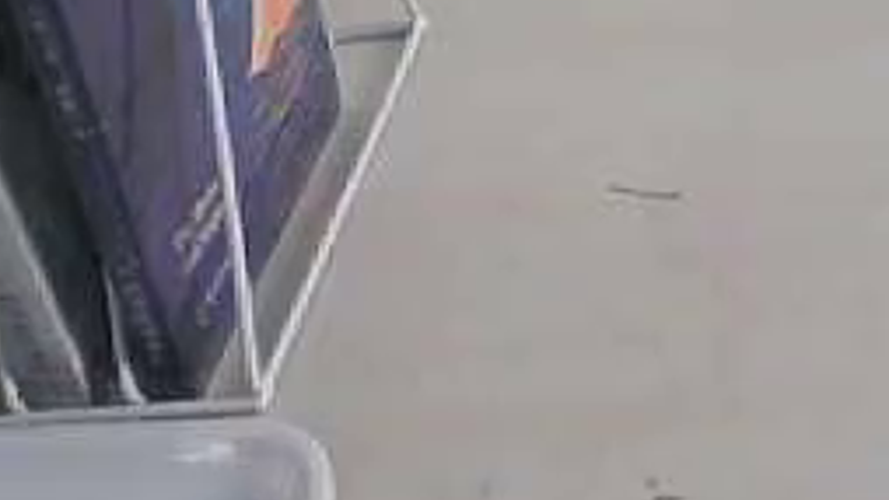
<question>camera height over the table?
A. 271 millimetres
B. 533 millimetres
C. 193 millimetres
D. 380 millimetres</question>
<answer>A</answer>
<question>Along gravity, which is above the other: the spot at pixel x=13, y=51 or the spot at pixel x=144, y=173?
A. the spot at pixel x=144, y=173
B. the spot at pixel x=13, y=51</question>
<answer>B</answer>
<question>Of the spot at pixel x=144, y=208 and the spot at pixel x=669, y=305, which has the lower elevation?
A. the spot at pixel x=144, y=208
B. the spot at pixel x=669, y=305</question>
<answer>B</answer>
